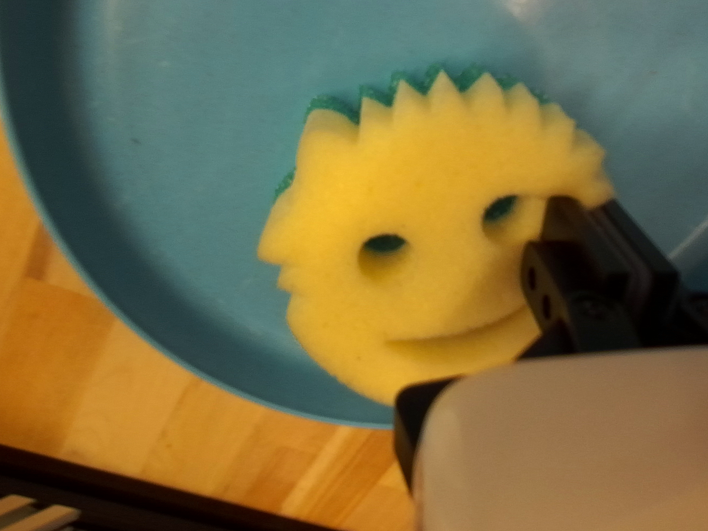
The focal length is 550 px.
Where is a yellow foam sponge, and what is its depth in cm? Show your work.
Pixel: (404, 219)
Edges: (340, 380), (497, 83)
Apparent span = √((497 - 340)² + (380 - 83)²) = 336 px
Physical span ≈ 9.8 cm
Depth = focal length × physical span / apparent span = 550 × 9.8 / 336 = 16.0 cm
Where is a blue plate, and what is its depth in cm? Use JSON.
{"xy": [165, 65], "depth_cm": 15.9}
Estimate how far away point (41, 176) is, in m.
0.151
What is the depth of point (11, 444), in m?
0.237
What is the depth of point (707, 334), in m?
0.103
